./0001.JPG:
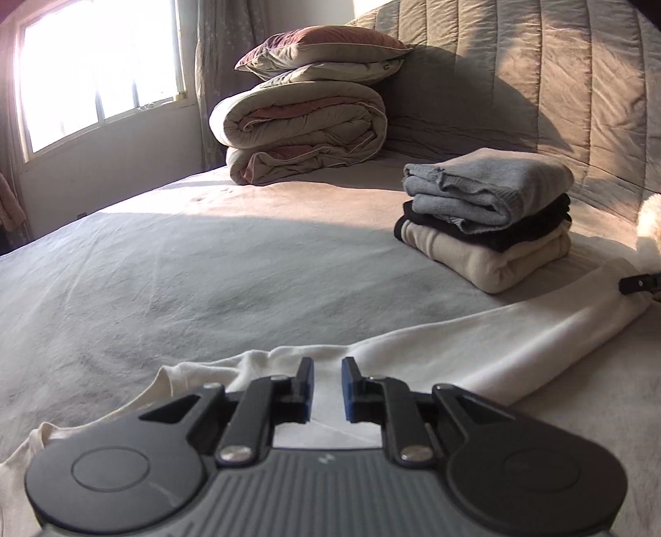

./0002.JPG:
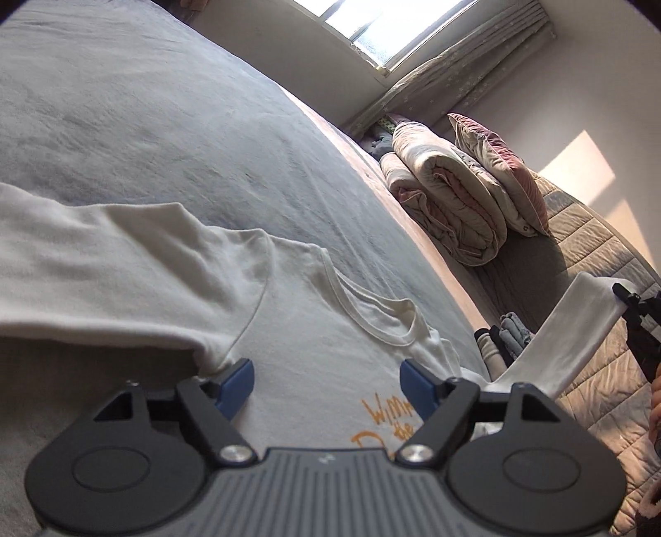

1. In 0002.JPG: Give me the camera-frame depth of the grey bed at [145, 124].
9.6 in, roughly.
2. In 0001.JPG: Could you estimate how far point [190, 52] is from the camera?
Roughly 62.4 in from the viewpoint.
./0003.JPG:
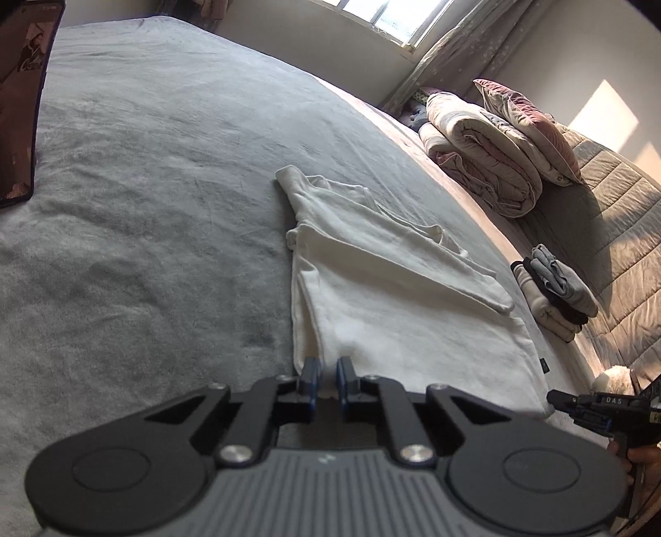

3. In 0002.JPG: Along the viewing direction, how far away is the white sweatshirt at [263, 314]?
Close to 8.3 in.
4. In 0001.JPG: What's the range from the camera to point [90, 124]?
About 61.2 in.
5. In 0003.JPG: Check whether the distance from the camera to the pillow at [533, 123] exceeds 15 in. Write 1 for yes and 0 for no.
1
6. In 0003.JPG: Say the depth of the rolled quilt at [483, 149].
The rolled quilt at [483, 149] sits about 37.7 in away.
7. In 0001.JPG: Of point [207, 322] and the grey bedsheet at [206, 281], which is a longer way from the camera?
The grey bedsheet at [206, 281] is further.
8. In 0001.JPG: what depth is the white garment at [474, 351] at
Roughly 8.8 in from the viewpoint.
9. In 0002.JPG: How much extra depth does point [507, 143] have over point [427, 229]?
Point [507, 143] is farther by 23.5 in.
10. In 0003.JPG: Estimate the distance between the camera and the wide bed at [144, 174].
Depth: 9.0 in.
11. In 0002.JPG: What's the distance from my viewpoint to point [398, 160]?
Around 46.2 in.
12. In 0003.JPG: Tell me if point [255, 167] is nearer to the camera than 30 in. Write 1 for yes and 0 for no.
1
